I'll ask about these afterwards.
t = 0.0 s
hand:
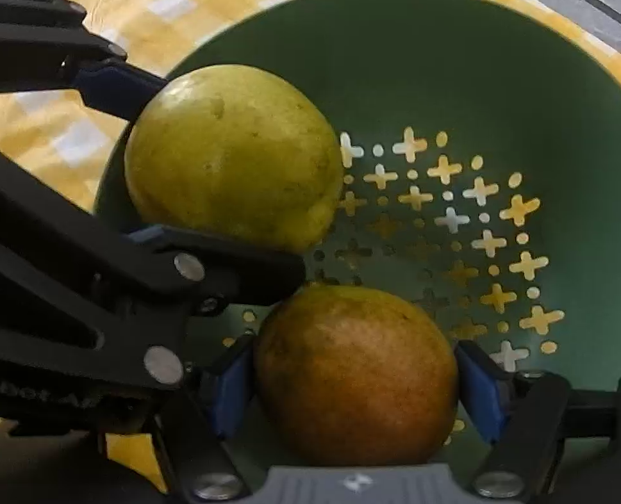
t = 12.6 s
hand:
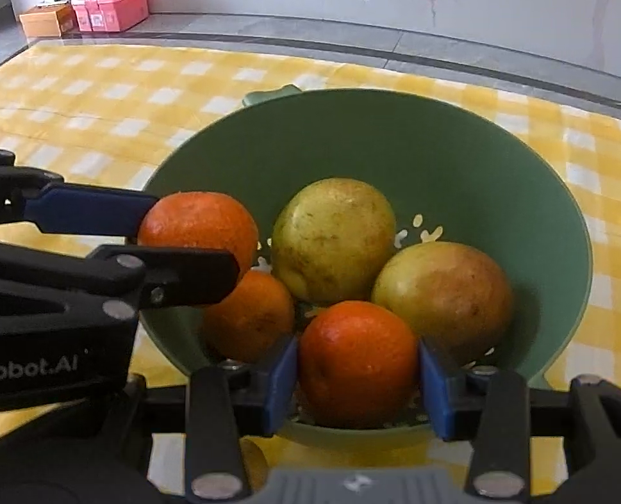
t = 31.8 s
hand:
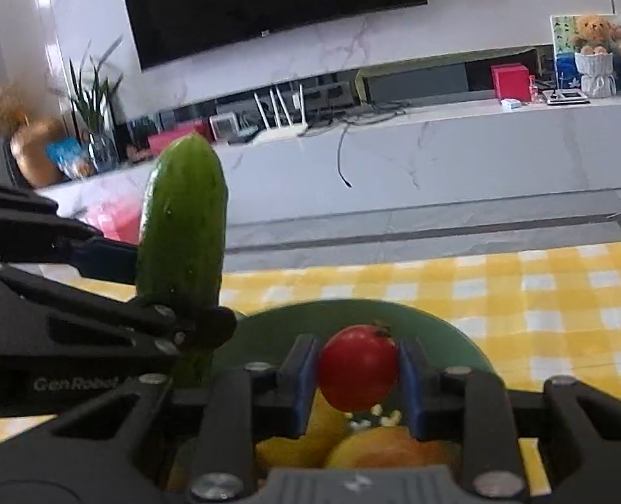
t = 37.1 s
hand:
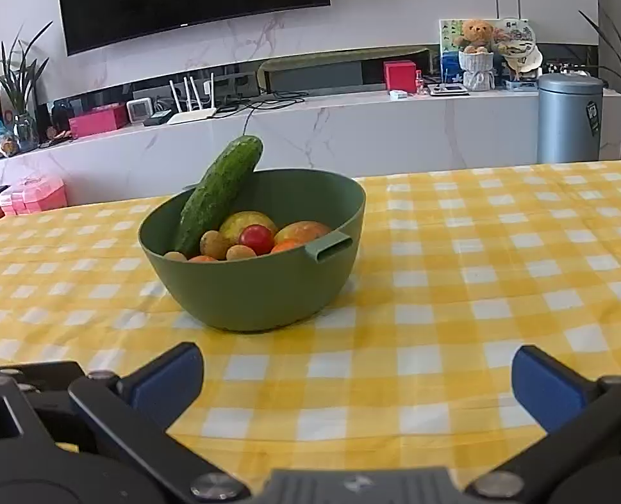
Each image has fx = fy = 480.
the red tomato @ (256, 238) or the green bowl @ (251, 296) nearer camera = The green bowl.
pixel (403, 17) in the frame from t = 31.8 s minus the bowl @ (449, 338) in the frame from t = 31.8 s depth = 1.37 m.
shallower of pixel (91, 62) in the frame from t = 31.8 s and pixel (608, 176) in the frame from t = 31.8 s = Pixel (608, 176) in the frame from t = 31.8 s.
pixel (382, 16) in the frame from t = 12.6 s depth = 1.50 m.
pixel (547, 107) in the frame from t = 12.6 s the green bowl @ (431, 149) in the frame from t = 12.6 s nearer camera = The green bowl @ (431, 149) in the frame from t = 12.6 s.
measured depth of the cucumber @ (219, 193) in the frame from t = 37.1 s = 0.45 m.
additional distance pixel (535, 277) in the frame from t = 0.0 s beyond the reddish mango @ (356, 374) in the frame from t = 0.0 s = 0.08 m.
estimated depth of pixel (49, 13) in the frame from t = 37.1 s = 1.88 m.
